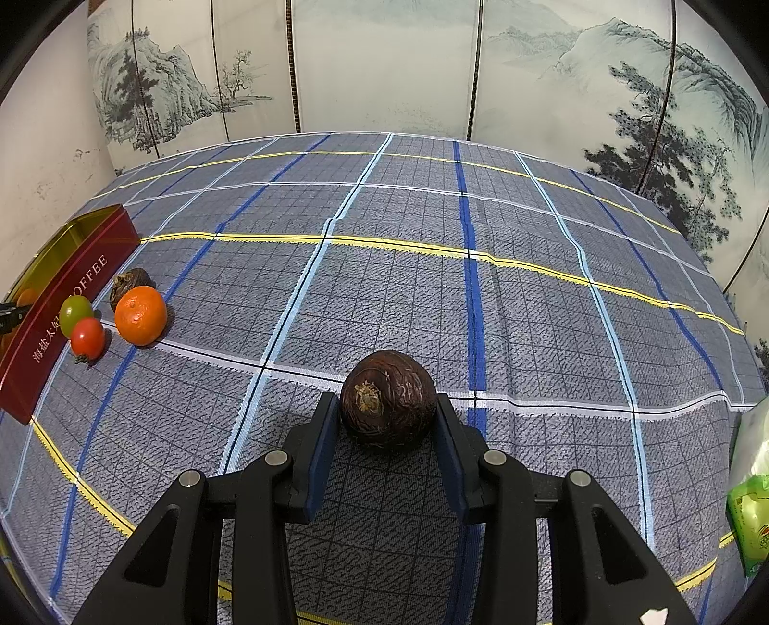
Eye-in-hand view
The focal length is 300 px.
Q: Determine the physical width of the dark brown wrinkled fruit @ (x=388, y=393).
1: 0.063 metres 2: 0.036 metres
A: 2
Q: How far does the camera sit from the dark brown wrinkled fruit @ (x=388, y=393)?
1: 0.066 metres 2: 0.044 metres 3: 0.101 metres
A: 3
